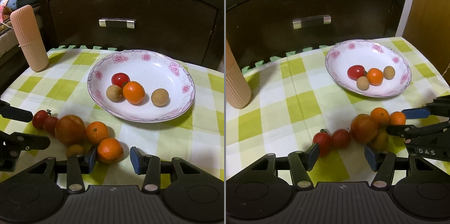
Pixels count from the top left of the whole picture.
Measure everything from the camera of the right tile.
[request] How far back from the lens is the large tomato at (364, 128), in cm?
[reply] about 17.2 cm
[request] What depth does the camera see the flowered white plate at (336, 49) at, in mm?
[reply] about 270 mm
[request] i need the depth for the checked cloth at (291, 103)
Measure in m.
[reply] about 0.227 m
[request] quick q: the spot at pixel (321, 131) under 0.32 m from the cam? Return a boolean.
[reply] true
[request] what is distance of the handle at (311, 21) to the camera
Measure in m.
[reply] about 0.242 m
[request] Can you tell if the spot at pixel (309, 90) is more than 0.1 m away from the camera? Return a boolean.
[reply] true
